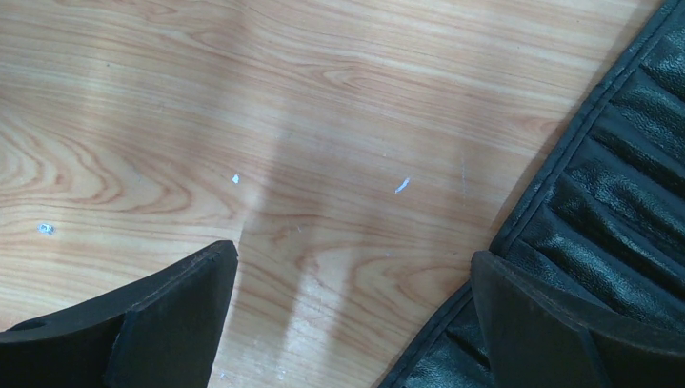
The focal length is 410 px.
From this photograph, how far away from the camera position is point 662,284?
0.460 feet

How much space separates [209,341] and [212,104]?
0.088 meters

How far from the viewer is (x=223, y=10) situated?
0.526ft

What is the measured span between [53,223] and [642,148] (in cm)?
22.7

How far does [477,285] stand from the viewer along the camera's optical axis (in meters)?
0.139

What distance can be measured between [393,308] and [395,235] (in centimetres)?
2.8

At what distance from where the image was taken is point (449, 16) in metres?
0.151

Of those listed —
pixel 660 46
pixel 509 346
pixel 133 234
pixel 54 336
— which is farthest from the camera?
pixel 133 234

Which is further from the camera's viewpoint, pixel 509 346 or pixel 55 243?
pixel 55 243

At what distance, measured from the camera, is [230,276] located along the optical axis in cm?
14.3

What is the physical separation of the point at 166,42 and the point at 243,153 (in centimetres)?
5.3

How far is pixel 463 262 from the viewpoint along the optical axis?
0.151 metres

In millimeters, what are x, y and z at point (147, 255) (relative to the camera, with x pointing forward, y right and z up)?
(166, -78, -25)

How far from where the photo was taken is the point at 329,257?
0.157 metres

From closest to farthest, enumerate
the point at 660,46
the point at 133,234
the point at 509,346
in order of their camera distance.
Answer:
the point at 509,346 → the point at 660,46 → the point at 133,234

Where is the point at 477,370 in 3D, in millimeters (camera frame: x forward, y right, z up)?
(149, 50, -66)

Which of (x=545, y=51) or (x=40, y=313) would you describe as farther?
(x=40, y=313)

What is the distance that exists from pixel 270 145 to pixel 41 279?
0.112m

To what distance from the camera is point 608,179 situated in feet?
0.465

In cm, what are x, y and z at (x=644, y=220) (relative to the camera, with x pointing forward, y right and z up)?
(14.0, 10.7, -0.9)

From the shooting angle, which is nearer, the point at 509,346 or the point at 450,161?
the point at 509,346

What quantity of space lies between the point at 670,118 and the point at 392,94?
97mm

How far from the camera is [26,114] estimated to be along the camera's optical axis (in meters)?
0.171
